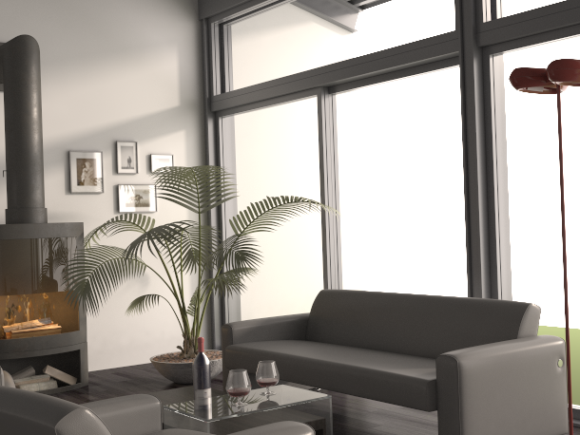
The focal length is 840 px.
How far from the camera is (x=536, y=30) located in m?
4.77

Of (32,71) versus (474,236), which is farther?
(32,71)

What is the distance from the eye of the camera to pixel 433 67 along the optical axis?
5612 millimetres

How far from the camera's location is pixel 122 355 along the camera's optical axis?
7.25 meters

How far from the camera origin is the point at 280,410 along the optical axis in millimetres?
4162

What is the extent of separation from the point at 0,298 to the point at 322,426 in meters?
3.32

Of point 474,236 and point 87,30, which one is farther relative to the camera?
point 87,30

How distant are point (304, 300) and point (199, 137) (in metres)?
1.96

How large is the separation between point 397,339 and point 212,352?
6.77 ft

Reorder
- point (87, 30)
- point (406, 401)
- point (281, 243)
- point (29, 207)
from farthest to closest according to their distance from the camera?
point (281, 243)
point (87, 30)
point (29, 207)
point (406, 401)

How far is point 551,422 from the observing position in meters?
4.23

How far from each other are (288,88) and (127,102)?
1.52 metres

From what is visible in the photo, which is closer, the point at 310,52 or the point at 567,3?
the point at 567,3

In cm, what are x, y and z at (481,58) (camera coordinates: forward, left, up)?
(516, -118, 98)

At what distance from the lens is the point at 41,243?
6118 mm

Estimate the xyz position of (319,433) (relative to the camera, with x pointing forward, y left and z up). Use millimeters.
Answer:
(3981, -138, -1023)

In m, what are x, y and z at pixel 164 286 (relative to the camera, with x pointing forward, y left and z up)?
(7.50, 1.11, -0.61)

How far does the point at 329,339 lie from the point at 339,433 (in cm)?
96

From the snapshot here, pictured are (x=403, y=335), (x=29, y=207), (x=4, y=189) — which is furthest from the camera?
(x=4, y=189)

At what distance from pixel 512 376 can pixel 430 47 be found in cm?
235

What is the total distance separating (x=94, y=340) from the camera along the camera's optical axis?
7106 millimetres

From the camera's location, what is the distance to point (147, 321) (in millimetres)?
7398

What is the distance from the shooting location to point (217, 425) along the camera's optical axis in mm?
3900
